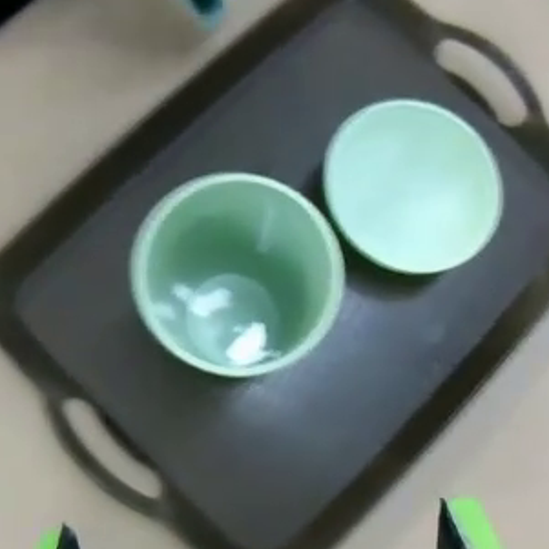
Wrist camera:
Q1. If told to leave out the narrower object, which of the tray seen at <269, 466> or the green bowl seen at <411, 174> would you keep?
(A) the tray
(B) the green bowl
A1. A

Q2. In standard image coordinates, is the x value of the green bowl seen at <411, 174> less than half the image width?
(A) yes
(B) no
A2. B

